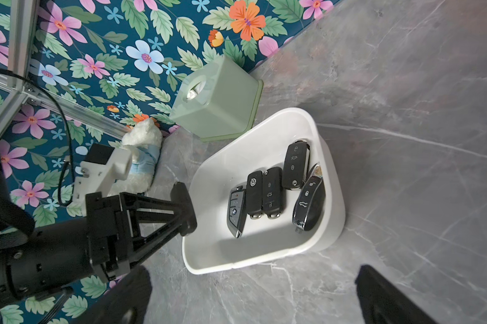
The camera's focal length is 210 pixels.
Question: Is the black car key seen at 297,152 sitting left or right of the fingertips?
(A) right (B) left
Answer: A

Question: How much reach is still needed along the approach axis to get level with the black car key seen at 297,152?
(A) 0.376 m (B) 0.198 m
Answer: B

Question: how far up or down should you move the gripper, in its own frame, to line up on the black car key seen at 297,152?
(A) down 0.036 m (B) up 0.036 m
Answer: A

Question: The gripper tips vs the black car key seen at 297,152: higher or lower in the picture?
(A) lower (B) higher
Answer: A

